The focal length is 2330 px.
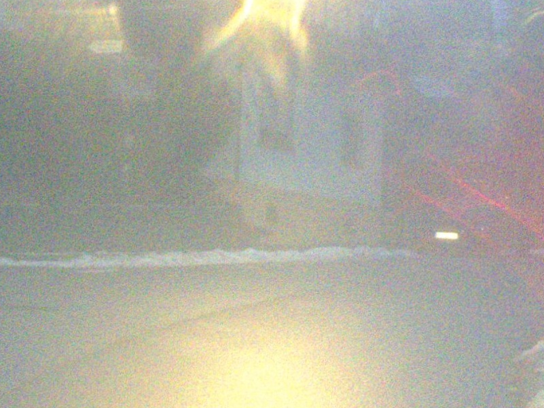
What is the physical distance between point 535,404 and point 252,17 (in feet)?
114

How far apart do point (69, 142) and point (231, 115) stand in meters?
6.56

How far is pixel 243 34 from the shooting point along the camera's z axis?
50.8 metres

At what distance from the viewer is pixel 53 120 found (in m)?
39.1

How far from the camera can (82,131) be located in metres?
39.2

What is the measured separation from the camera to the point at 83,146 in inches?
1543

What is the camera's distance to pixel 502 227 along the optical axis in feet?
175

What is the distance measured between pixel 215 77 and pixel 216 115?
2.83ft

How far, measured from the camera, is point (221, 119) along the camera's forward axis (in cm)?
4516

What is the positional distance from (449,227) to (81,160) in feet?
51.5

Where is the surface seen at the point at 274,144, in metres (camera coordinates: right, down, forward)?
(0.04, -1.29, 51.26)

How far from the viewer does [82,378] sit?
17.1m

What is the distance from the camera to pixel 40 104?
3751cm

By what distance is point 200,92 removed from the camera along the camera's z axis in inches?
1777

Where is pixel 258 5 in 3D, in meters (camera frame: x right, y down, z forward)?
(-0.30, -4.31, 50.71)

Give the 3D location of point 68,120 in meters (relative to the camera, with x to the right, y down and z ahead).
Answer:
(-3.43, -1.40, 39.08)

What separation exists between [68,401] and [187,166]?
2795 cm
